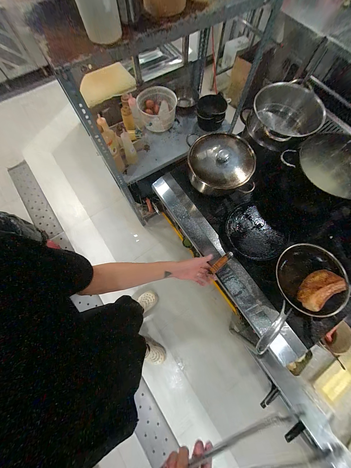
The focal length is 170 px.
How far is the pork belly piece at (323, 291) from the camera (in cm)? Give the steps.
Endpoints: (302, 306), (340, 276)
Real size ~ 16.9 cm
Apparent size = sqrt((340 - 302)**2 + (306 - 276)**2) = 48 px
Depth = focal length * real size / apparent size = 170 * 16.9 / 48 = 59.9 cm
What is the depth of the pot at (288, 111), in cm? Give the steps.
Endpoints: (244, 134), (317, 95)
Real size ~ 34.9 cm
Apparent size = sqrt((317 - 244)**2 + (134 - 95)**2) = 83 px
Depth = focal length * real size / apparent size = 170 * 34.9 / 83 = 71.5 cm
